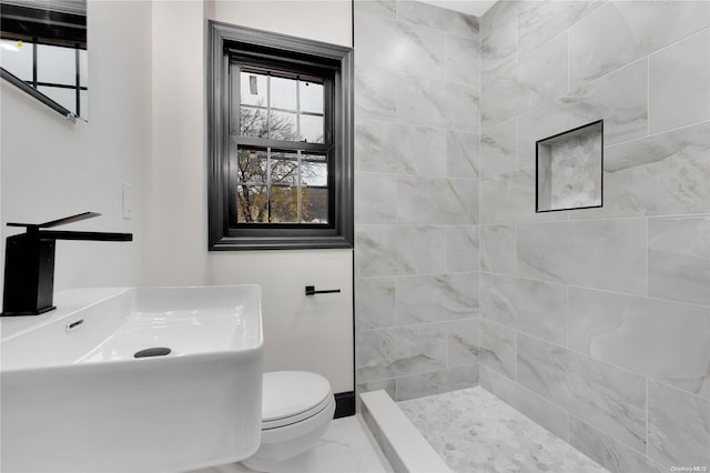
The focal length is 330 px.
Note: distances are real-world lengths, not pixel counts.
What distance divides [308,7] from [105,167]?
4.92 ft

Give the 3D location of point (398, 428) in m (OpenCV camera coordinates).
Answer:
(0.22, 0.96, 1.64)

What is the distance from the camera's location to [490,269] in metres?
2.19

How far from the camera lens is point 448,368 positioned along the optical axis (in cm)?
220

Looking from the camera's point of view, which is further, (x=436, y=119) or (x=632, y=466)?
(x=436, y=119)

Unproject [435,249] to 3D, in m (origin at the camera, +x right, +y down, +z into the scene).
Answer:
(0.53, 0.08, 2.16)

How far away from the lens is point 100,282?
1.04 m

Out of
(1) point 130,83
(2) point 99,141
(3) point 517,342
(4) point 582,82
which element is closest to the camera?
(2) point 99,141

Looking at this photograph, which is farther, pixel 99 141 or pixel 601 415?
pixel 601 415

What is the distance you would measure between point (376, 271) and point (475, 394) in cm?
108

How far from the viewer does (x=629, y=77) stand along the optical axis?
4.57 ft

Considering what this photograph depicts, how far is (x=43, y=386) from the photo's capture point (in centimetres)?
40

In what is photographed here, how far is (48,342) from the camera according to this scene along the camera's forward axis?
569 mm

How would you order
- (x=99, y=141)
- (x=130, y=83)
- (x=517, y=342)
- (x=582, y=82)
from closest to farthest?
1. (x=99, y=141)
2. (x=130, y=83)
3. (x=582, y=82)
4. (x=517, y=342)

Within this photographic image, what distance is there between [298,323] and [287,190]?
0.81m

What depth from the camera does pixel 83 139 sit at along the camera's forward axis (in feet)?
3.06

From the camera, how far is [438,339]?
2172 mm

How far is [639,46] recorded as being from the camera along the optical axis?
53.6 inches

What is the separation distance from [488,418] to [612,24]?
81.9 inches

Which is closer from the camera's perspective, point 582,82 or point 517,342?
point 582,82

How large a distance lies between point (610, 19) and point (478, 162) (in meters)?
0.97

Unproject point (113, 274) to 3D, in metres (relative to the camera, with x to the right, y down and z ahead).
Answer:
(-0.85, 0.13, 1.15)

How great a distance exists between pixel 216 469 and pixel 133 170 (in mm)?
1256
